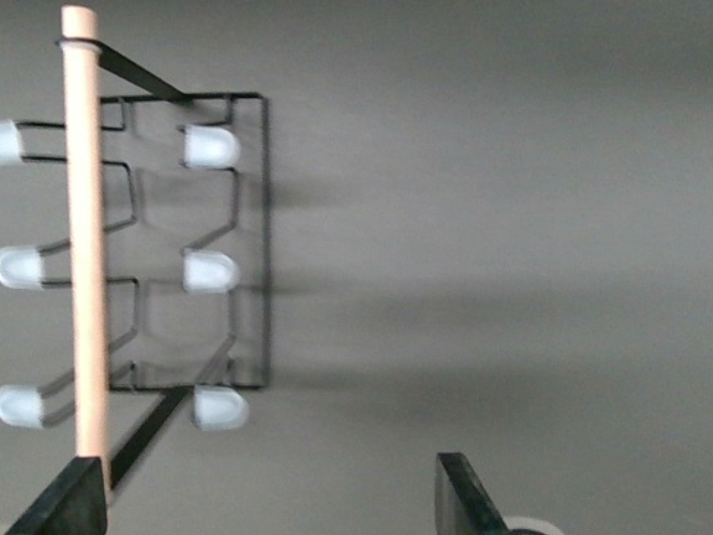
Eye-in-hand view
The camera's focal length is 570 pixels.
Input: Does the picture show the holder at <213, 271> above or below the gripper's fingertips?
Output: above
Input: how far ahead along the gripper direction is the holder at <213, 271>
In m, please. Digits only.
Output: 0.130
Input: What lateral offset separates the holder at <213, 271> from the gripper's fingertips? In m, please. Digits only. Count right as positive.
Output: -0.038
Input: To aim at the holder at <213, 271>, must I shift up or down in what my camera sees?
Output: up
